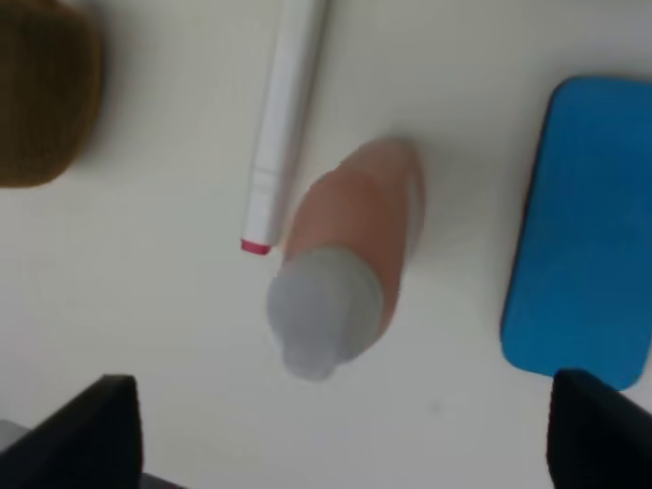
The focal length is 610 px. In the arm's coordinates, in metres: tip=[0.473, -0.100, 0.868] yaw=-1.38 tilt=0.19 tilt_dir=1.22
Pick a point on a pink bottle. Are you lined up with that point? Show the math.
Pink bottle: at (351, 239)
Where the gripper would land: (361, 352)
Offset right in the picture ≈ -0.005 m
Offset up in the picture ≈ 0.020 m
Picture right, in the arm's axes = (cos(yaw), sin(yaw)) = (cos(-1.38), sin(-1.38)) = (0.190, -0.982)
Picture up, in the arm's axes = (-sin(yaw), cos(yaw)) = (0.982, 0.190)
Move = offset right · picture right + offset up · picture up = -0.005 · (0.190, -0.982) + 0.020 · (0.982, 0.190) = (0.019, 0.009) m
Goal = tip + move = (0.473, -0.100) + (0.019, 0.009) = (0.492, -0.091) m
Distance to move = √(0.019² + 0.009²) = 0.021 m
Lined up (within 0.02 m)? 0.021 ≥ 0.02, so no
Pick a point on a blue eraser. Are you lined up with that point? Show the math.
Blue eraser: at (580, 276)
Where the gripper would land: (361, 352)
Offset right in the picture ≈ 0.068 m
Offset up in the picture ≈ -0.010 m, ignoring height (the point only appears above the landing spot because of the viewpoint)
Picture right, in the arm's axes = (cos(yaw), sin(yaw)) = (cos(-1.38), sin(-1.38)) = (0.190, -0.982)
Picture up, in the arm's axes = (-sin(yaw), cos(yaw)) = (0.982, 0.190)
Move = offset right · picture right + offset up · picture up = 0.068 · (0.190, -0.982) + (-0.010) · (0.982, 0.190) = (0.003, -0.069) m
Goal = tip + move = (0.473, -0.100) + (0.003, -0.069) = (0.476, -0.169) m
Distance to move = √(0.003² + (-0.069)²) = 0.069 m
Lined up (within 0.02 m)? 0.069 ≥ 0.02, so no
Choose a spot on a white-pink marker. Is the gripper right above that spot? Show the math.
White-pink marker: at (287, 113)
Where the gripper would land: (361, 352)
Offset right in the picture ≈ -0.040 m
Offset up in the picture ≈ 0.044 m
Picture right, in the arm's axes = (cos(yaw), sin(yaw)) = (cos(-1.38), sin(-1.38)) = (0.190, -0.982)
Picture up, in the arm's axes = (-sin(yaw), cos(yaw)) = (0.982, 0.190)
Move = offset right · picture right + offset up · picture up = -0.040 · (0.190, -0.982) + 0.044 · (0.982, 0.190) = (0.036, 0.048) m
Goal = tip + move = (0.473, -0.100) + (0.036, 0.048) = (0.509, -0.052) m
Distance to move = √(0.036² + 0.048²) = 0.060 m
Lined up (within 0.02 m)? 0.060 ≥ 0.02, so no
